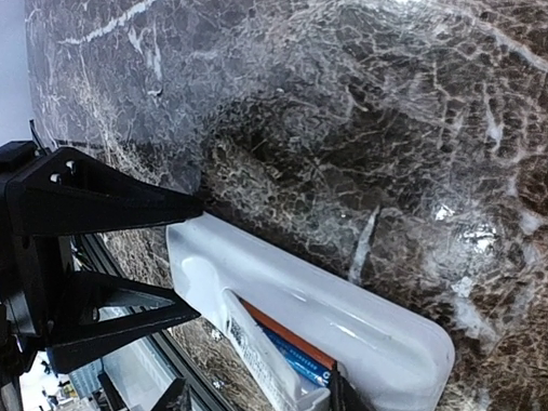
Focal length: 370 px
Q: Assuming the gripper stays put, which way should the remote be moved to align with it? Answer left or right.
A: Left.
Q: Against the cover located at 268,362, is the remote positioned right or left in this shot?
A: Right.
Q: With the gripper heading straight on, would it pass within 0.9 inches of the orange-red battery located at 292,339? (Y/N)
A: Y.
Q: where is the blue battery located at 306,362 relative to the orange-red battery located at 292,339 in camera left/right, up/down, forward/back terms?
A: 0.1 inches to the right, 0.2 inches down, 0.2 inches back.
